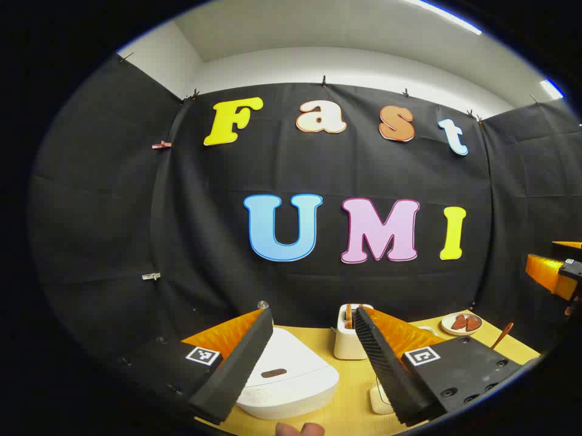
How far does the camera sit from the spot at pixel column 456, row 297?
~652 millimeters
How far away does the spot at pixel column 291, row 240 sit from the point where this was shot?
~785 millimeters
How far do you reckon the spot at pixel column 319, row 230 is from the spot at pixel column 371, row 211?
~236 millimeters
What's the camera's distance to the spot at pixel column 473, row 274?
~643 millimeters
What is the distance between the camera and the spot at pixel column 319, row 230?
~775 millimeters
How far from the camera would you say the spot at pixel column 371, row 211 is?
~751 millimeters
Find the depth of the spot at pixel column 331, row 296.
~750 millimeters
The spot at pixel column 310, row 132: more than 410 millimeters from the lens or not?
yep
